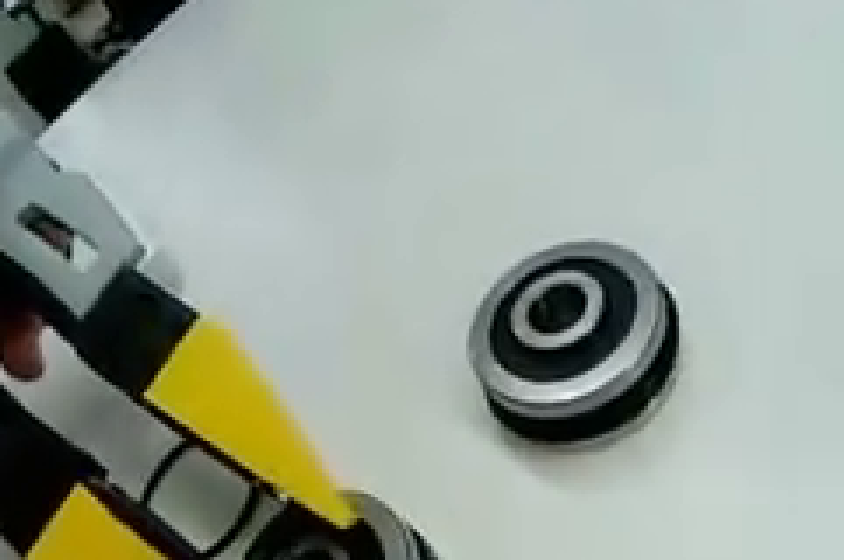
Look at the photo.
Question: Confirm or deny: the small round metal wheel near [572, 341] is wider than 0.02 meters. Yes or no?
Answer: Yes.

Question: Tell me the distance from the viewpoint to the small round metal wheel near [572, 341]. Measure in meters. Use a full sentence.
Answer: In this image, the depth of the small round metal wheel near [572, 341] is roughly 0.139 meters.

